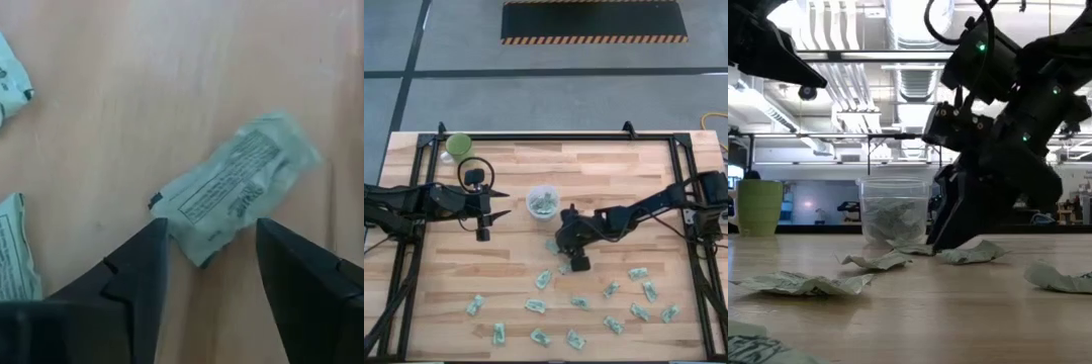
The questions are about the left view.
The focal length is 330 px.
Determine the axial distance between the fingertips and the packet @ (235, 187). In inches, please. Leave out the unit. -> 0.3
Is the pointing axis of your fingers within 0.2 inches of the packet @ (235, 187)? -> No
